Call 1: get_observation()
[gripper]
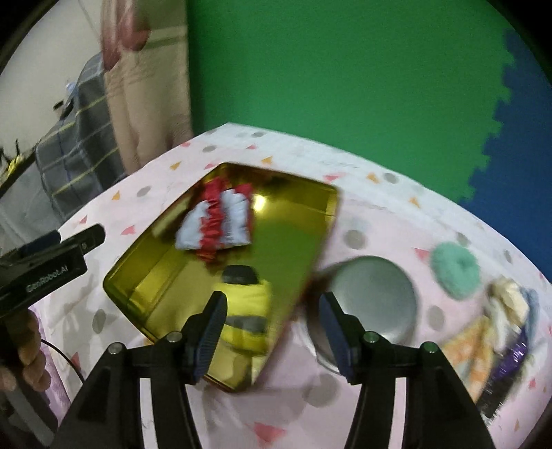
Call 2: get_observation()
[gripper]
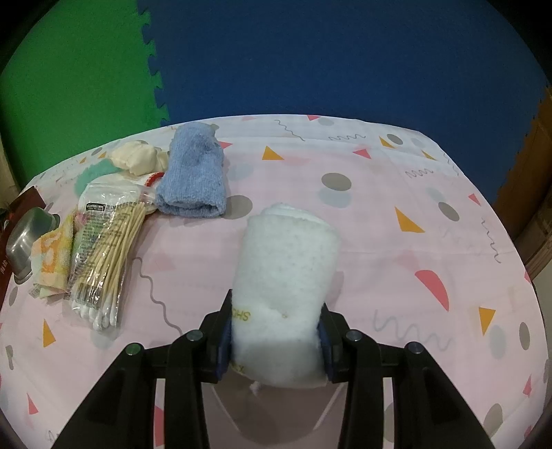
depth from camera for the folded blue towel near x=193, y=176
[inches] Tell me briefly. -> Maybe 6.3 inches.
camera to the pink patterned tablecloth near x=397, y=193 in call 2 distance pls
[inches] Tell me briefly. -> Maybe 7.7 inches.
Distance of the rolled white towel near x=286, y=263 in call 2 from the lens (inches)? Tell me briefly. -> 3.5 inches, roughly.
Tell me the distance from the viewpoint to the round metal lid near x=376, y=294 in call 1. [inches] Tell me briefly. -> About 6.2 inches.
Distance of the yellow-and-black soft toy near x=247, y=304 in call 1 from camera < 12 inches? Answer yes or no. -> yes
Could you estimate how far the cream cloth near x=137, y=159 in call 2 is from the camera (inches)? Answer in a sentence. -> It's 6.4 inches away.
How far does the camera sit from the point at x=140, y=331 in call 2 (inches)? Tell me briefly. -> Depth: 4.3 inches.
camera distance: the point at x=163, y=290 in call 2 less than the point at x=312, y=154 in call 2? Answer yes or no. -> yes
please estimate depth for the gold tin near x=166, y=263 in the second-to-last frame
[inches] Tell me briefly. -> Roughly 9.1 inches from the viewpoint.
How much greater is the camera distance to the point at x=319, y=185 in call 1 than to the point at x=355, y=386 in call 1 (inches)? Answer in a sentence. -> The point at x=319, y=185 in call 1 is farther by 4.2 inches.
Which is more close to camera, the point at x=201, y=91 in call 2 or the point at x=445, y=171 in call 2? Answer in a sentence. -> It looks like the point at x=445, y=171 in call 2 is nearer.
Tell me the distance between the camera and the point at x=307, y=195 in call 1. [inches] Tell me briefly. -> Maybe 10.6 inches.
